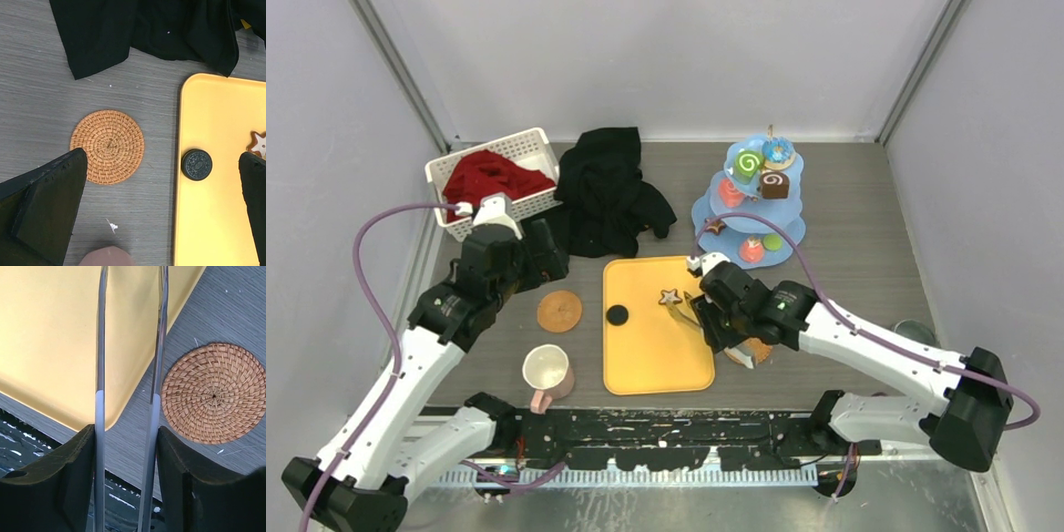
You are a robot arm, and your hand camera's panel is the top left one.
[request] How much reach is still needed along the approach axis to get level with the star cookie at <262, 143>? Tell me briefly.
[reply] 15.5 centimetres from the fingertips.
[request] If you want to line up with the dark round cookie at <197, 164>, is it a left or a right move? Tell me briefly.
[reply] Looks like right.
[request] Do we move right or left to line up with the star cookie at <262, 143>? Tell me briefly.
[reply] Should be right.
